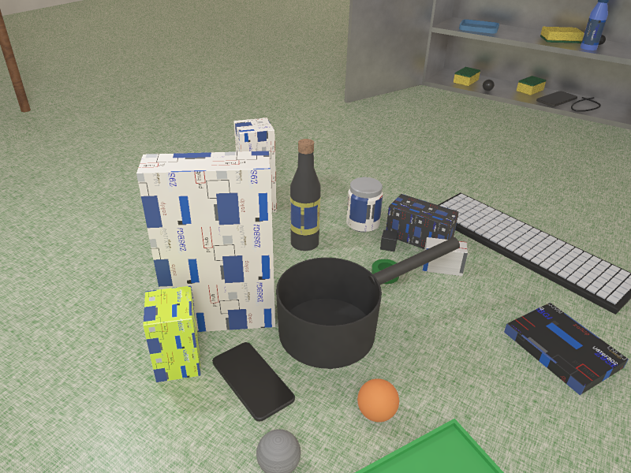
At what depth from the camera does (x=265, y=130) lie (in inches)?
42.99

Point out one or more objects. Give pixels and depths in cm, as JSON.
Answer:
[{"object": "cube", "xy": [389, 240], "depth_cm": 108.2}, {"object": "pot", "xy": [336, 304], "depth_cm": 95.3}, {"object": "box", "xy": [172, 333], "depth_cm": 75.6}]

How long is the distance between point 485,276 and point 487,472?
0.43 m

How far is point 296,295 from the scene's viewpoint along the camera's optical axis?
933 millimetres

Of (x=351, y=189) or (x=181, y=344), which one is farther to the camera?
(x=351, y=189)

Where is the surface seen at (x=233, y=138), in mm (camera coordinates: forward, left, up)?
(1532, 238, 286)

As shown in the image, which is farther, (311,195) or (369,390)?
(311,195)

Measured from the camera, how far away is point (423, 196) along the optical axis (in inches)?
50.50

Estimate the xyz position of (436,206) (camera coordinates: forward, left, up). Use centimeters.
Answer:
(110.0, -25.3, 6.2)

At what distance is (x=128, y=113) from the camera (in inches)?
65.50

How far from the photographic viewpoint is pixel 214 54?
2210 mm

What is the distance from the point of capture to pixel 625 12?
1.67 m

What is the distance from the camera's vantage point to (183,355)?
0.79 meters

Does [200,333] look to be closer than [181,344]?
No

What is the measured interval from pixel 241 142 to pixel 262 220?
0.36 m

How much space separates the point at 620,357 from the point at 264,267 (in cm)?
58.5

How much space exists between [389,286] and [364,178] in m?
0.26

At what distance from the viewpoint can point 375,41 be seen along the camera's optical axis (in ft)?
5.63
